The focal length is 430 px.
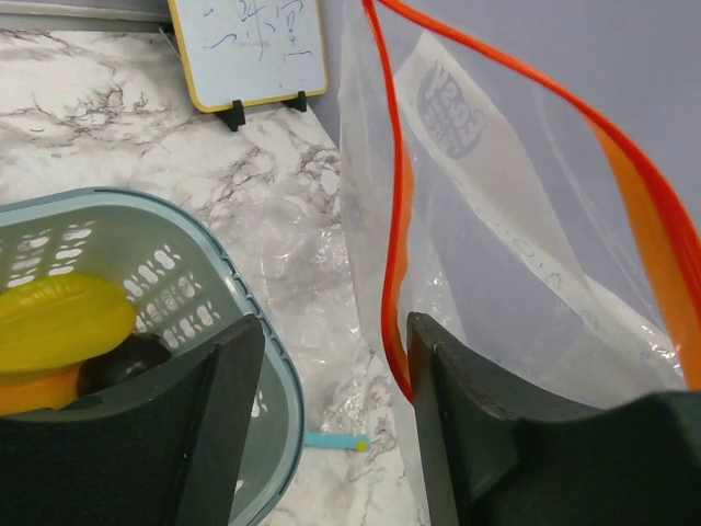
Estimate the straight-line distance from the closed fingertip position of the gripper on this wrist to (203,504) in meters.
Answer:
0.07

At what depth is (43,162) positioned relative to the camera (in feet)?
1.27

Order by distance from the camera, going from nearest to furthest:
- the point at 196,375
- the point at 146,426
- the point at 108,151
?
1. the point at 146,426
2. the point at 196,375
3. the point at 108,151

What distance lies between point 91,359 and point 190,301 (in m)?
0.07

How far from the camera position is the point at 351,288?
2.005 ft

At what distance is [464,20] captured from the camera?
604 millimetres

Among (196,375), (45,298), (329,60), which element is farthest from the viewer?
(329,60)

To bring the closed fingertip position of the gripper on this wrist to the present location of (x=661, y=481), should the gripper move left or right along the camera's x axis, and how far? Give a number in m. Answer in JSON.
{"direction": "right", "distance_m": 0.031}

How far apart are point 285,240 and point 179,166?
154 millimetres

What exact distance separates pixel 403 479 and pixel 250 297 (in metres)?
0.38

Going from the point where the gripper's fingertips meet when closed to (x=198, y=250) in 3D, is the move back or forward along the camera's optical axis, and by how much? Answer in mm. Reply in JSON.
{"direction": "forward", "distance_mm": 111}

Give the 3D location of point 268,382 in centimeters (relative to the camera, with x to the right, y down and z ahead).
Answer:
(-5.3, 7.1, 26.6)

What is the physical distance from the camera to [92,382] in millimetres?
270

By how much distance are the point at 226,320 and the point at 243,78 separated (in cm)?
41.2

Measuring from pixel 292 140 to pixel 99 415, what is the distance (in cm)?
63.7

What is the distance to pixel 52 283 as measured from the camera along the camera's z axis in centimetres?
26.4

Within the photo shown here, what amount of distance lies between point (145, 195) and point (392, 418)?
0.43 m

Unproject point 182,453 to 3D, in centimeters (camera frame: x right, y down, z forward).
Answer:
(-3.2, 3.4, 7.9)

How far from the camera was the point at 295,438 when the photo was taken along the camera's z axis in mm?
252

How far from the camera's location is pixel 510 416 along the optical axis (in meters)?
0.06

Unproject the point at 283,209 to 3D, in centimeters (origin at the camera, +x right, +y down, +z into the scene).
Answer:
(-9.6, -8.0, 58.0)

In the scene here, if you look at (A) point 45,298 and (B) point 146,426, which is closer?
(B) point 146,426

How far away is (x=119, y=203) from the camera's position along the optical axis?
23.7 centimetres

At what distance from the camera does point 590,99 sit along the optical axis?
56.3cm

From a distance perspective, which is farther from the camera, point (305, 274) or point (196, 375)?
point (305, 274)

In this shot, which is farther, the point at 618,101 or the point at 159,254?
the point at 618,101

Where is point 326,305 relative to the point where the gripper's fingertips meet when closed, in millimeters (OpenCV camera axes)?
(-29, 29, 415)
